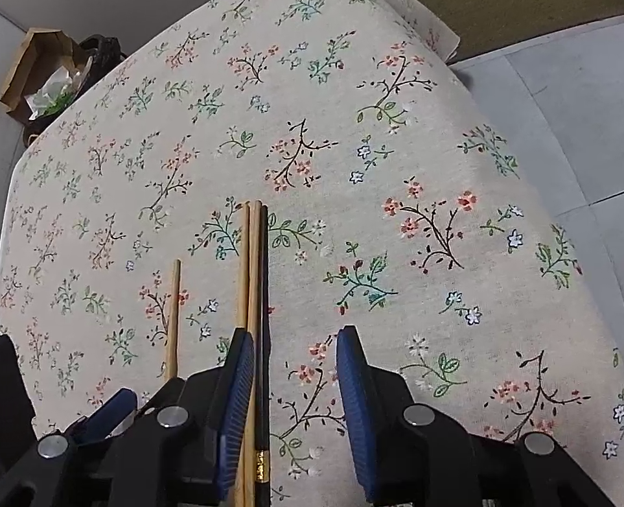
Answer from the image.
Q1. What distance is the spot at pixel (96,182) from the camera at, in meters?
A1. ~0.375 meters

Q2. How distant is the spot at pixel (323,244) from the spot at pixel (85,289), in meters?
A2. ~0.241 meters

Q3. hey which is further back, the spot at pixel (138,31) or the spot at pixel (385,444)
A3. the spot at pixel (138,31)

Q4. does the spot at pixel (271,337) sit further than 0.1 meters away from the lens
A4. yes

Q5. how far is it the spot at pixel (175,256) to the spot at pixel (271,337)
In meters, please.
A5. ~0.109 meters

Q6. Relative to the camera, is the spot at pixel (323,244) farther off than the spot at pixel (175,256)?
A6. no

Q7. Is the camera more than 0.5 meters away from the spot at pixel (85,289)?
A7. no

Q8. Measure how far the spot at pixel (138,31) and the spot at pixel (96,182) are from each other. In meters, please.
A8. ~0.622 meters

